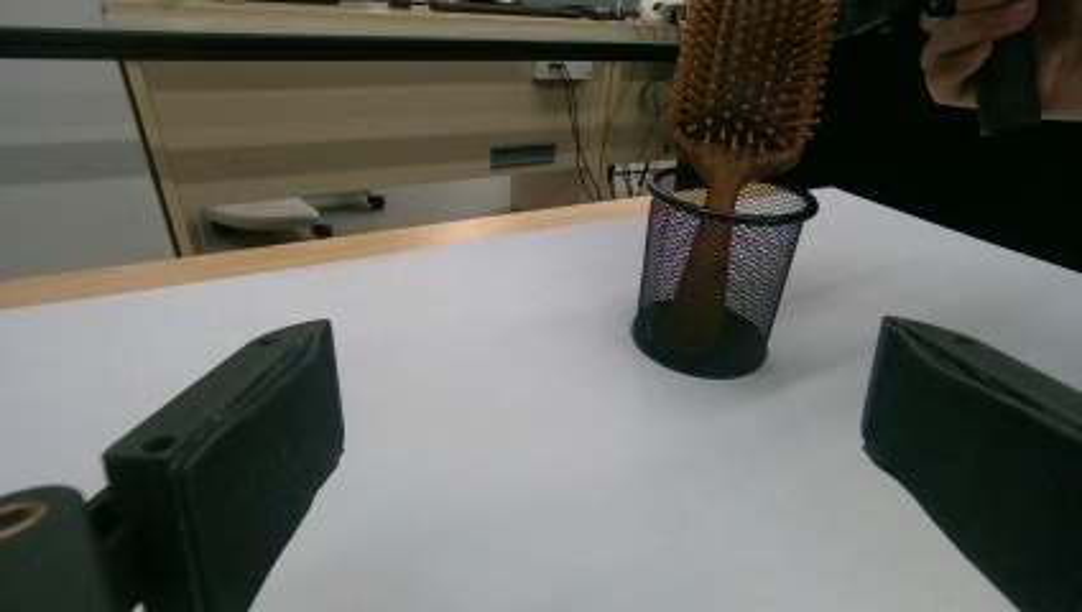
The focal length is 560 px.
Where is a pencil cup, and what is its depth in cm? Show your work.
Position in the image: (718, 253)
Edges: (643, 264), (781, 288)
Size in pixels = sqrt((781 - 643)**2 + (288 - 264)**2) = 140 px
True size ~ 7.5 cm
Depth = focal length * true size / size in pixels = 560 * 7.5 / 140 = 30.0 cm
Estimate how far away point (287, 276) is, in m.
0.389
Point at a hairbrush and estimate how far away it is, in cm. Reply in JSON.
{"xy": [756, 42], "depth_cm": 29.9}
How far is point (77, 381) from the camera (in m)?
0.277
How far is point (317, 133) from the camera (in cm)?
131.1
